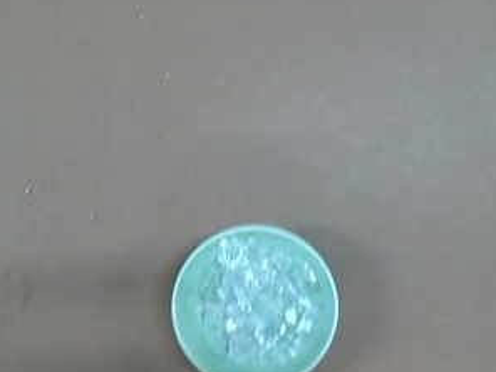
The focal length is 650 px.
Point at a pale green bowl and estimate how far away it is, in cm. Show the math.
Pixel: (203, 349)
Edges: (171, 308), (337, 308)
Size in pixels = 337 - 171 = 166 px
True size: about 13.8 cm
Distance from the camera = focal length * true size / size in pixels = 650 * 13.8 / 166 = 54.0 cm
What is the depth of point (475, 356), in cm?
58.5
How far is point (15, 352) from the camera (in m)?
0.58
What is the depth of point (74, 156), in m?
0.56
